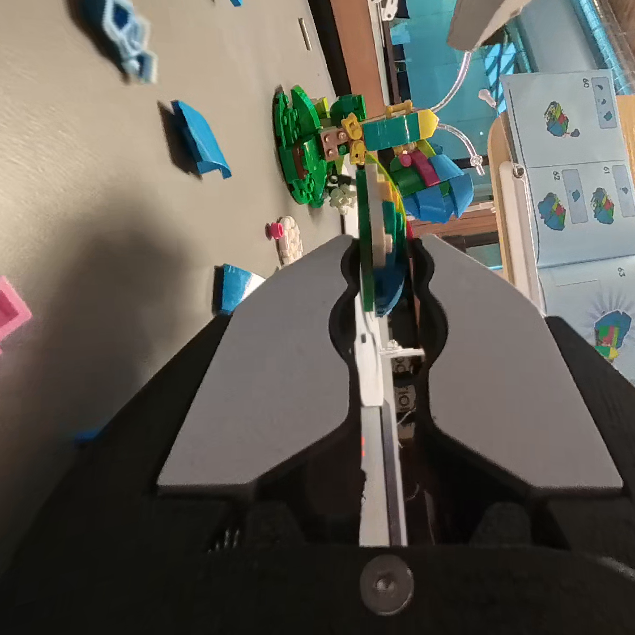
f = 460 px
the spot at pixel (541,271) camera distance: 41.2 centimeters
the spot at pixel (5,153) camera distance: 8.3 centimeters
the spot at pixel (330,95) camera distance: 42.3 centimeters
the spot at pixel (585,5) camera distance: 361.7 centimeters
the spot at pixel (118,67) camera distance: 11.2 centimeters
